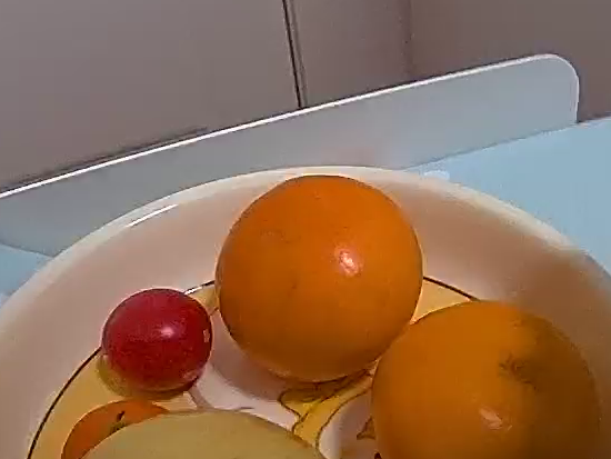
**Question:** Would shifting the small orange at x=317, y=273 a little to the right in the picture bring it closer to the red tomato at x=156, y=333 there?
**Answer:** No.

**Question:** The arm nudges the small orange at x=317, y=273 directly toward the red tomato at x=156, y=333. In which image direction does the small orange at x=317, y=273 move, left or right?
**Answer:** Left.

